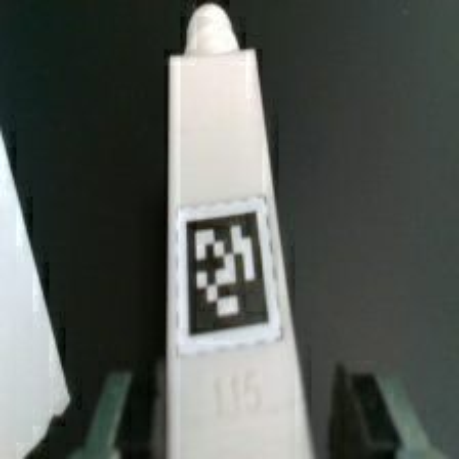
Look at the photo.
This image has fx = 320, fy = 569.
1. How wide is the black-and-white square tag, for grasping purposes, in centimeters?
about 2.4 centimeters
